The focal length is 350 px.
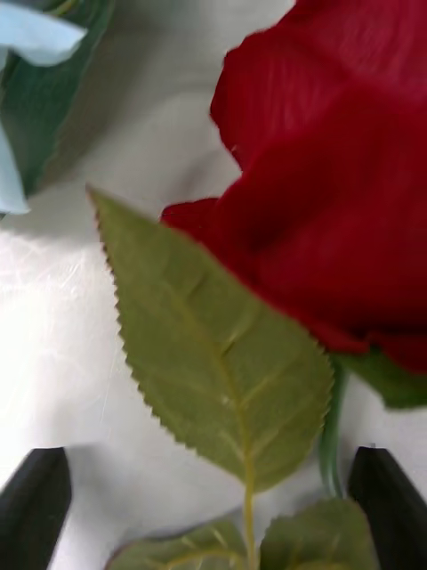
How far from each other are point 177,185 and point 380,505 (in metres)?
0.108

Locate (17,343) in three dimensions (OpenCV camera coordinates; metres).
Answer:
(-0.062, 0.019, 0.111)

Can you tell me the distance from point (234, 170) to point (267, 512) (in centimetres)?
10.7

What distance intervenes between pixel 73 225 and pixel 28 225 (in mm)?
15

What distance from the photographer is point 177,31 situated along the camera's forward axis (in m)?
0.116

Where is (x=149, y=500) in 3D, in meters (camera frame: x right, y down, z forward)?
(-0.019, 0.066, 0.107)

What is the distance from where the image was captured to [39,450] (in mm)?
102

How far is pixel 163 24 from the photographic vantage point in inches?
4.56

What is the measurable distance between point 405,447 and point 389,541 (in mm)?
29

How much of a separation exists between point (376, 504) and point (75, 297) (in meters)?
0.105

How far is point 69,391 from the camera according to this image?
0.110 meters

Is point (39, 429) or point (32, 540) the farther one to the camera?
point (39, 429)

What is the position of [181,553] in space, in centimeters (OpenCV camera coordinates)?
(-0.9, 8.0, 10.2)

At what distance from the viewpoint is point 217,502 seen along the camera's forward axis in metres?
0.106

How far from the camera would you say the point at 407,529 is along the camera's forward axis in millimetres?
77

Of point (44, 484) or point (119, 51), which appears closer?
point (44, 484)

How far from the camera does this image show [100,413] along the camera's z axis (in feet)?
0.357

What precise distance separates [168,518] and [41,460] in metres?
0.042

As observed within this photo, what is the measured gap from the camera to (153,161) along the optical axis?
113mm

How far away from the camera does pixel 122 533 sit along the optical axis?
10.7cm
